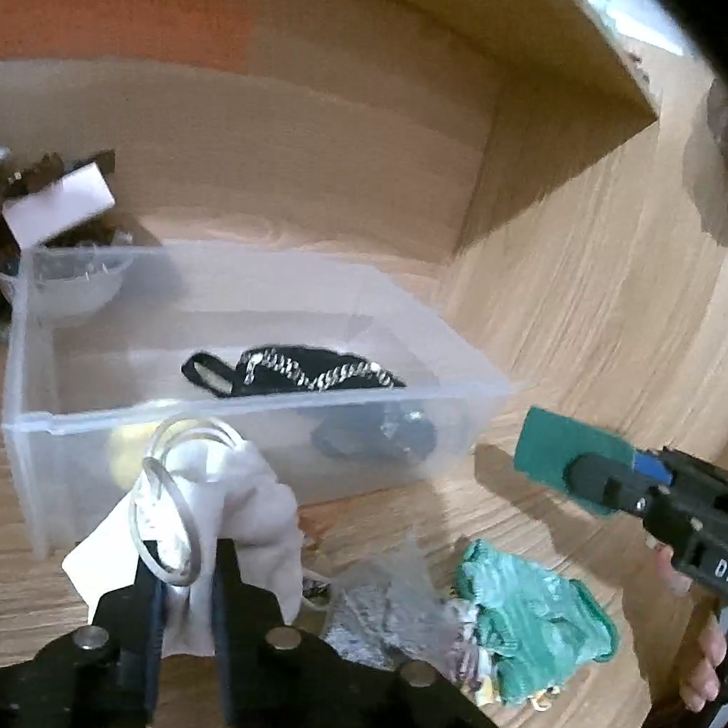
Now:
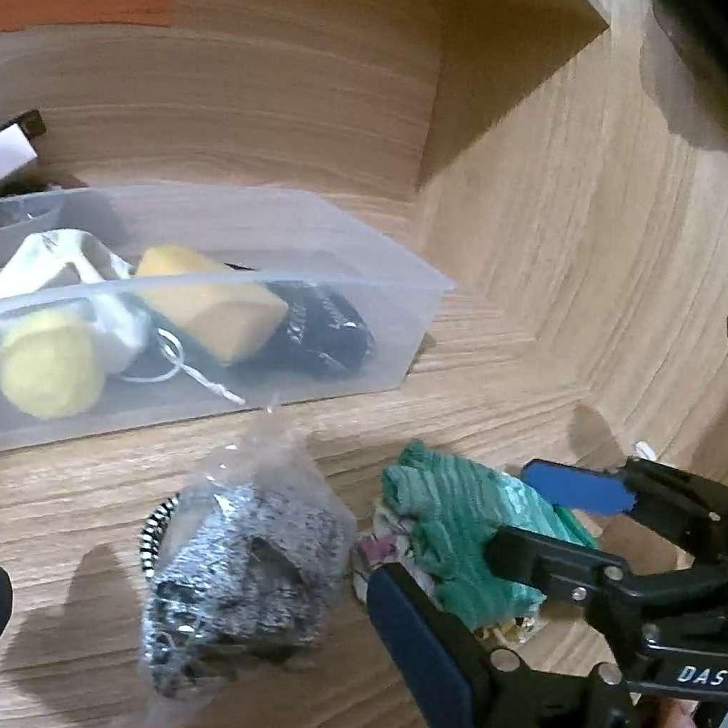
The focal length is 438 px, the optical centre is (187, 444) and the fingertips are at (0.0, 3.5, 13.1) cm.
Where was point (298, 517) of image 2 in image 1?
[412, 622]
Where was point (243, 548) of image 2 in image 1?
[379, 649]
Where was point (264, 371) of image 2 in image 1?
[352, 466]
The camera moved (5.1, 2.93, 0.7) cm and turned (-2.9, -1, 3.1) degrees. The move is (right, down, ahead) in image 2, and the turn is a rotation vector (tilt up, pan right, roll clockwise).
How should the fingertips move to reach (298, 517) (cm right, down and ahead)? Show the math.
Match in image 1: (412, 622)
Lens distortion: too large to triangulate
Estimated depth ≈ 12.0 cm
Right of the camera = (x - centre x) * depth / focal length = (298 - 187) * 12.0 / 438 = 3.0 cm
Down from the camera = (y - centre y) * depth / focal length = (517 - 444) * 12.0 / 438 = 2.0 cm
Offset = (right, down, depth) - fingertips = (3.0, 2.0, 12.0) - (0.0, 3.5, 13.1) = (3.0, -1.5, -1.1) cm
Is that point where the fingertips would close? maybe
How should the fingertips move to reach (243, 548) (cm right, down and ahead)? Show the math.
Match in image 1: (379, 649)
Lens distortion: too large to triangulate
Estimated depth ≈ 11.1 cm
Right of the camera = (x - centre x) * depth / focal length = (243 - 187) * 11.1 / 438 = 1.4 cm
Down from the camera = (y - centre y) * depth / focal length = (548 - 444) * 11.1 / 438 = 2.6 cm
Offset = (right, down, depth) - fingertips = (1.4, 2.6, 11.1) - (0.0, 3.5, 13.1) = (1.4, -0.9, -2.0) cm
Is that point where the fingertips would close? maybe
